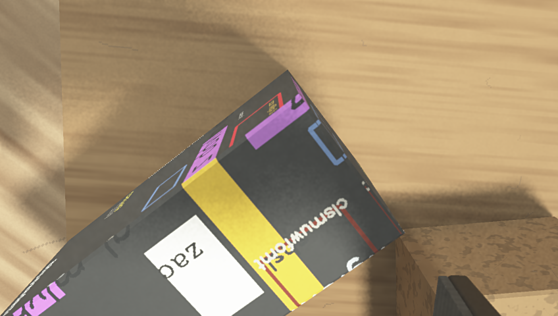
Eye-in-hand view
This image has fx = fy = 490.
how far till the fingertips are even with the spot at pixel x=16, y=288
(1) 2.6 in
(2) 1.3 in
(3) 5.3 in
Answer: 1
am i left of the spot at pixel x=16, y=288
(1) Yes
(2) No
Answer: 2
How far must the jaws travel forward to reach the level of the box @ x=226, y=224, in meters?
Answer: 0.012 m
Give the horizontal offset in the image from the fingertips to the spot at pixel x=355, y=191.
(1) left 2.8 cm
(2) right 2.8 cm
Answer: 2
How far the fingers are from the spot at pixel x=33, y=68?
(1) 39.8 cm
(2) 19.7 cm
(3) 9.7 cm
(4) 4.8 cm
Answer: 3
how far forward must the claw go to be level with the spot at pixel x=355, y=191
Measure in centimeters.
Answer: 1.3 cm
